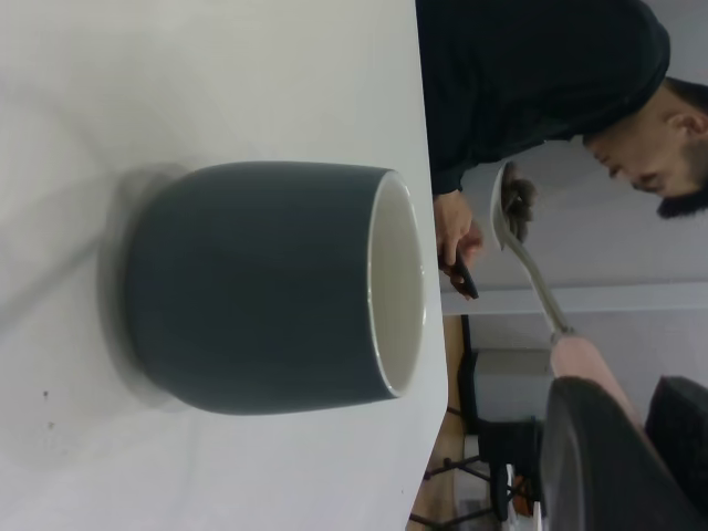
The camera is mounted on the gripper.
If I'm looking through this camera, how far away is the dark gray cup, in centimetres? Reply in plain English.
20.8 cm, roughly.
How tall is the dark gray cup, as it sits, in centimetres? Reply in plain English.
Its top is 9.0 cm up.
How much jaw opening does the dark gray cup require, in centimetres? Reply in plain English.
Best guess: 11.3 cm.
